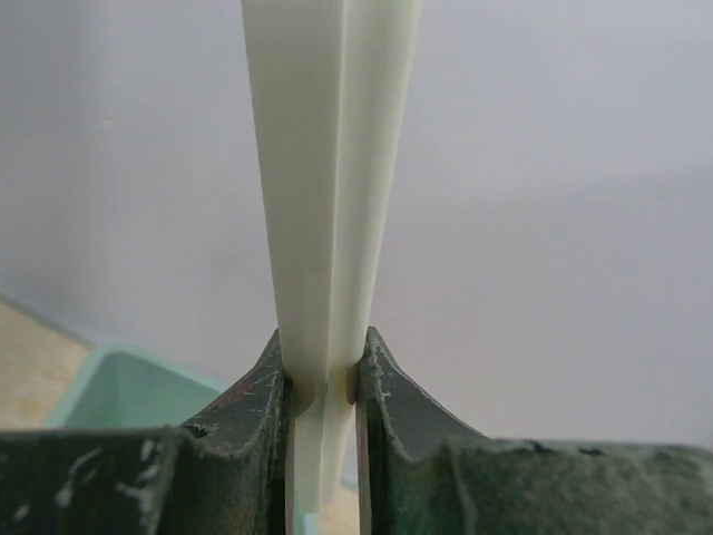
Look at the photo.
Question: Camera distance of the point at (x=686, y=327)?
Answer: 627 millimetres

Question: Okay, the point at (x=228, y=79) versus the point at (x=704, y=346): which one's closer to the camera?
Answer: the point at (x=228, y=79)

Question: I'm wondering how far the point at (x=67, y=146) is from the point at (x=450, y=310).
Answer: 495 millimetres

Question: Is the distance from the camera to the point at (x=450, y=310) smaller than the distance from the camera to the point at (x=192, y=32)? (yes/no)
Answer: no

Question: Say the depth of the point at (x=520, y=243).
Answer: 584 millimetres

Question: Distance of the point at (x=67, y=146) from the lens?
Answer: 539 millimetres

Question: Find the distance between the point at (x=228, y=79) and the point at (x=192, y=32).
Answer: 58 millimetres

